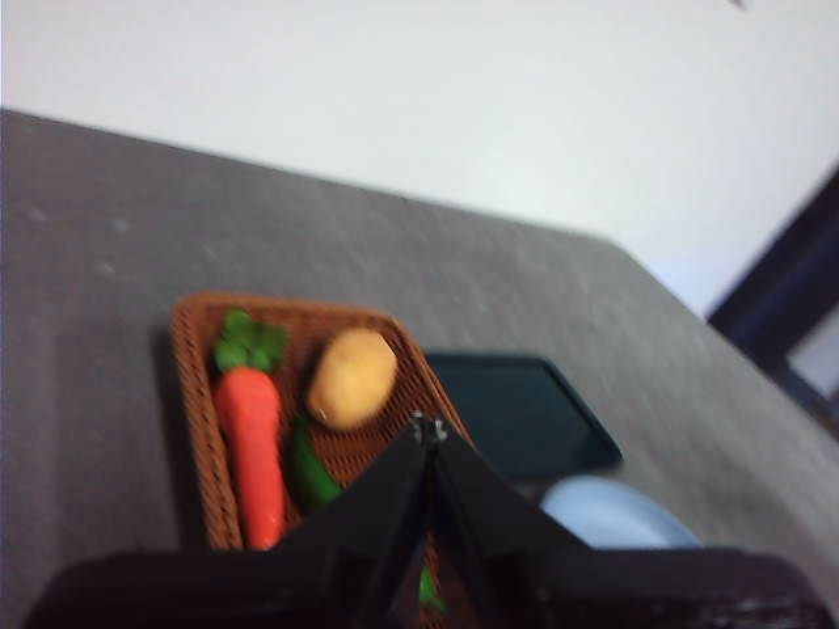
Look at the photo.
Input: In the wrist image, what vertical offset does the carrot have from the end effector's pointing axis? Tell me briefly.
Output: The carrot is 13.8 cm down.
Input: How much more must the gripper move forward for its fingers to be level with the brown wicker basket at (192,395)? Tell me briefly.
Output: Roughly 20.8 cm.
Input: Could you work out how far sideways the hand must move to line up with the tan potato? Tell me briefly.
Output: Just about 5.6 cm left.
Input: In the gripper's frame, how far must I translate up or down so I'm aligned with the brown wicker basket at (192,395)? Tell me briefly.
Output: It's 10.1 cm down in the gripper's frame.
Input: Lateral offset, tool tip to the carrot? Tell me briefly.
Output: Close to 11.3 cm left.
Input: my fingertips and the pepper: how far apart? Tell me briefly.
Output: approx 28.0 cm
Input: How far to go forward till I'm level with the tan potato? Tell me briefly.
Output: That'd be 27.3 cm.
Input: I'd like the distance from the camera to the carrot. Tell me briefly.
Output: It's 37.8 cm away.
